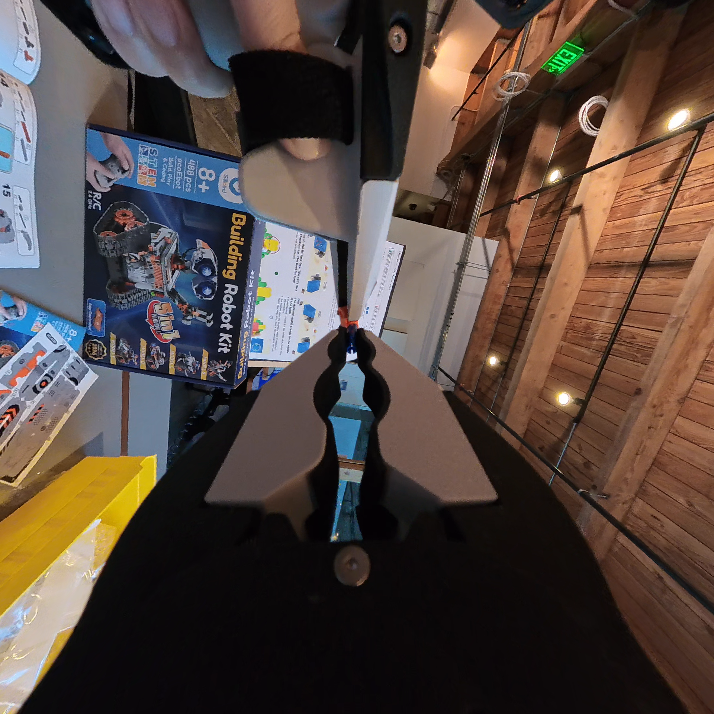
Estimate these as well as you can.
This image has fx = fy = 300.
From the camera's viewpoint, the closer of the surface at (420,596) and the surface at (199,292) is the surface at (420,596).
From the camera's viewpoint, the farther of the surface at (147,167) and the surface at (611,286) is the surface at (611,286).
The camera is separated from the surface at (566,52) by 299.8cm.
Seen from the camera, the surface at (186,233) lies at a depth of 41.4cm.
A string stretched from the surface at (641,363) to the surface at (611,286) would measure 77.1cm.
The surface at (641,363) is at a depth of 230.3cm.
